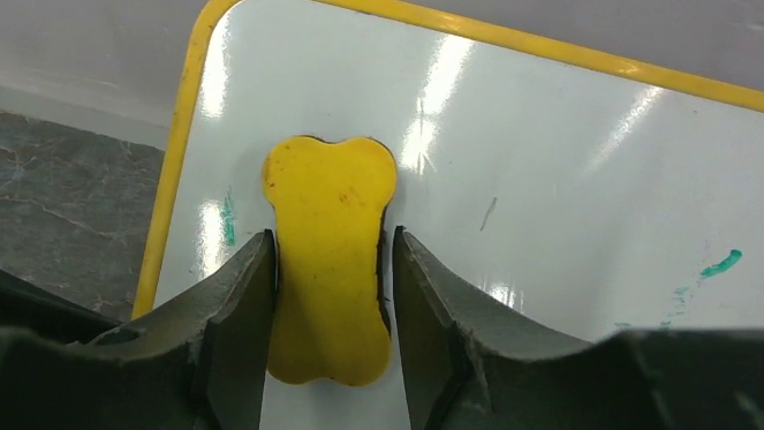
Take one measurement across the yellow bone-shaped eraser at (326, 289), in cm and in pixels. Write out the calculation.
True size ≈ 6.6 cm
Edges: (325, 378), (330, 143)
Apparent size = √((330 − 325)² + (378 − 143)²) = 235 px
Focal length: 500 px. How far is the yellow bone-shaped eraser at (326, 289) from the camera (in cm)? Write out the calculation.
Distance = focal length × true size / apparent size = 500 × 6.6 / 235 = 14.0 cm
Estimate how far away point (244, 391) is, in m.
0.096
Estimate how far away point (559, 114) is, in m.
0.154
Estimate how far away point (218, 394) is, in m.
0.073
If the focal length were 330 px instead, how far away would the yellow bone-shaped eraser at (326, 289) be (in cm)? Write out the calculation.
Distance = focal length × true size / apparent size = 330 × 6.6 / 235 = 9.3 cm
